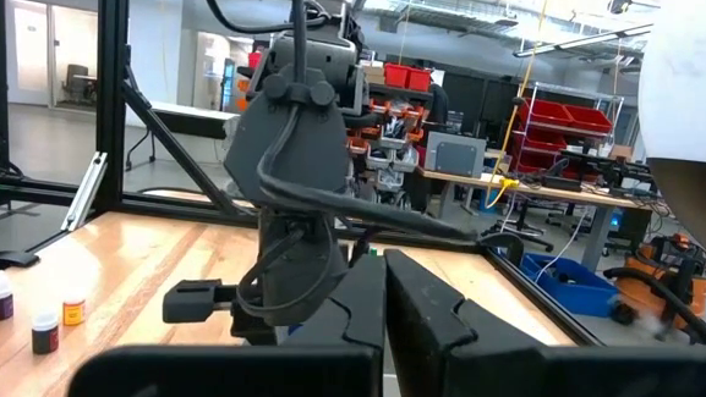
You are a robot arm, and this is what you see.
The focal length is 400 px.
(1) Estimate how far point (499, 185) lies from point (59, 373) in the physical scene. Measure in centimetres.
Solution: 224 centimetres.
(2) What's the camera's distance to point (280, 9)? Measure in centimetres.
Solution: 451 centimetres.
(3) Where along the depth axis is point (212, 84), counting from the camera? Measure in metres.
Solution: 4.56 metres.
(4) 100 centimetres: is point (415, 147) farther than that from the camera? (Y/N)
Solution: Y.
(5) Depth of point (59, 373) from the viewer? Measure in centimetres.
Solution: 33 centimetres.
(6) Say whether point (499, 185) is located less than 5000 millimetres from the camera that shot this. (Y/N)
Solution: Y.
